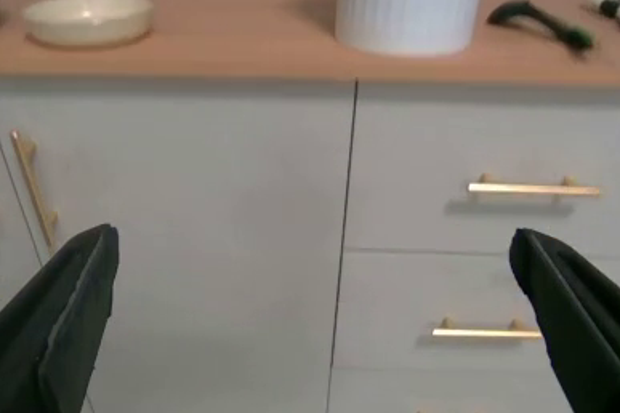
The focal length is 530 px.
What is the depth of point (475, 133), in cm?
51.6
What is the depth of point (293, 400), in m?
0.784
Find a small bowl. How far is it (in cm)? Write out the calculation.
Location: (80, 21)
Edges: (28, 23), (151, 16)
Apparent size = √((151 - 28)² + (23 - 16)²) = 123 px
Actual size ≈ 11.3 cm
Distance = focal length · actual size / apparent size = 530 · 11.3 / 123 = 48.7 cm
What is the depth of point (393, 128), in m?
0.517
